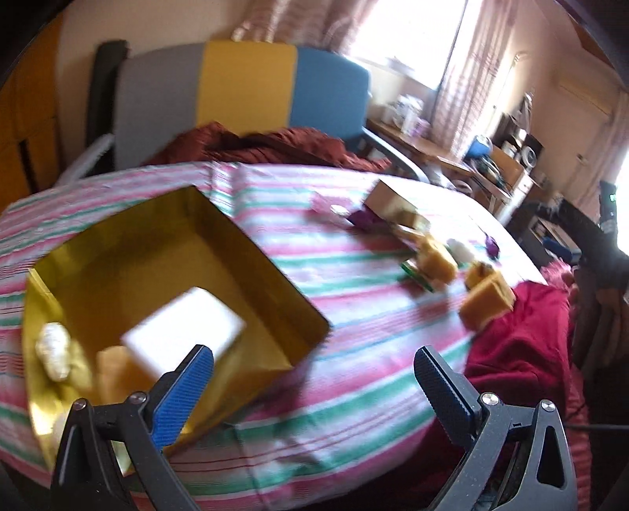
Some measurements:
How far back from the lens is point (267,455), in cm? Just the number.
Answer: 15.4
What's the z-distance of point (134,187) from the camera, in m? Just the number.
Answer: 0.344
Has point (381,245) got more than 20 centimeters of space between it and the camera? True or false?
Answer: true
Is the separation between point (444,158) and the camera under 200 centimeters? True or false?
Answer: true
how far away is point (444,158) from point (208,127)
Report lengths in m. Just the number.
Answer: 1.096
